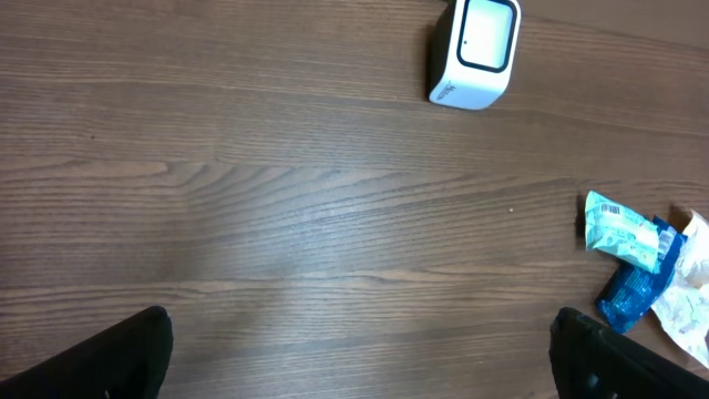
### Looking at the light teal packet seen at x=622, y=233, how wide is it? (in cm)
Roughly 6.7 cm.

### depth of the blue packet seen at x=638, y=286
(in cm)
About 49.9 cm from the camera.

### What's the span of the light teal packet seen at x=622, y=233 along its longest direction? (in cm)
About 11.4 cm.

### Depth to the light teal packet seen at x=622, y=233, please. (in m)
Approximately 0.492 m.

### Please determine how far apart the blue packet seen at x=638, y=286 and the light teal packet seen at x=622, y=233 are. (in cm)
Around 8.1 cm, point to point.

